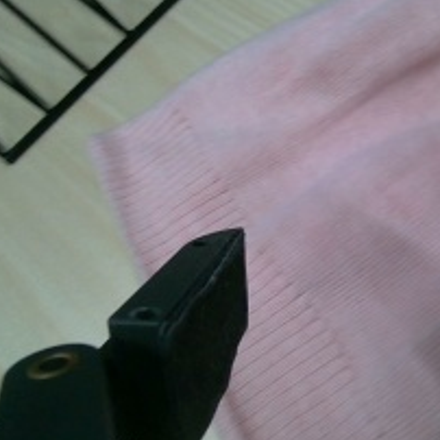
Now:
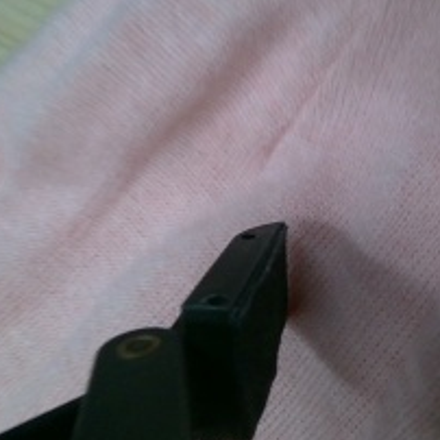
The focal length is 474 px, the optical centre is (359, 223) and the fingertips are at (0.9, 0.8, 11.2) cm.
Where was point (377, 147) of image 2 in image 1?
out of view
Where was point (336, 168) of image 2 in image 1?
out of view
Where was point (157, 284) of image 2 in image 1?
[364, 170]
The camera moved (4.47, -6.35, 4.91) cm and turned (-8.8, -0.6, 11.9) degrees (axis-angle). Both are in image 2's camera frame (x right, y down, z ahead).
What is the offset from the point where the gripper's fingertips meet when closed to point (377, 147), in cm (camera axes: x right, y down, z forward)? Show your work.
In image 1: out of view, so can't triangulate
Depth ≈ 11.0 cm
Right of the camera = (x - centre x) * depth / focal length = (377 - 359) * 11.0 / 474 = 0.4 cm
Down from the camera = (y - centre y) * depth / focal length = (147 - 223) * 11.0 / 474 = -1.8 cm
From the fingertips = (right, down, depth) - fingertips = (0.4, -1.8, 11.0) - (0.9, 0.8, 11.2) = (-0.5, -2.6, -0.2) cm
Would closing now pinch that exact spot? no
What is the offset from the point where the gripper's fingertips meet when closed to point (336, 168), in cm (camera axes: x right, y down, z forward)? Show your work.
In image 1: out of view, so can't triangulate
Depth ≈ 11.7 cm
Right of the camera = (x - centre x) * depth / focal length = (336 - 359) * 11.7 / 474 = -0.6 cm
Down from the camera = (y - centre y) * depth / focal length = (168 - 223) * 11.7 / 474 = -1.4 cm
From the fingertips = (right, down, depth) - fingertips = (-0.6, -1.4, 11.7) - (0.9, 0.8, 11.2) = (-1.5, -2.2, 0.5) cm
Would closing now pinch that exact spot? no
